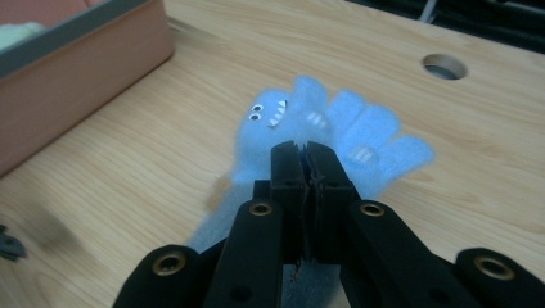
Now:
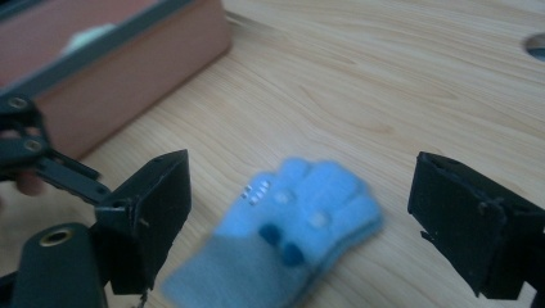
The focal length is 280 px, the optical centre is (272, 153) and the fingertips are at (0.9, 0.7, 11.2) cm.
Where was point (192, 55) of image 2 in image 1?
[135, 61]
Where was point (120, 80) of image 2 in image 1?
[56, 87]
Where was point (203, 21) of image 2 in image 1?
[147, 27]
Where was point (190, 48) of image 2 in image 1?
[133, 53]
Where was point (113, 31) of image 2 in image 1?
[44, 32]
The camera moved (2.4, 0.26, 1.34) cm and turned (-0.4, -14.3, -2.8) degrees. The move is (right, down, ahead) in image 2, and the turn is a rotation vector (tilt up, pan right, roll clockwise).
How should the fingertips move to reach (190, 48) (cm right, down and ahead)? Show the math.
In image 1: (133, 53)
Lens distortion: small
Corrected for the turn = (133, 53) rotated by (0.4, 14.3, 2.8) degrees = (216, 55)
Shift in x = 216 - 190 = 26 px
Pixels from centre = 216 - 272 = -56 px
Depth = (focal length · move right - pixels from centre · move ahead) / shift = (280 · 2.4 - (-56) · 1.34) / 26 = (672 - (-75.04)) / 26 = 747.04 / 26 = 28.7 cm
Right of the camera = (x - centre x) · depth / focal length = (190 - 272) · 28.7 / 280 = -8.4 cm
Down from the camera = (y - centre y) · depth / focal length = (48 - 153) · 28.7 / 280 = -10.8 cm
Offset = (right, down, depth) - fingertips = (-8.4, -10.8, 28.7) - (0.9, 0.7, 11.2) = (-9.3, -11.5, 17.5) cm
Between the fingers? no
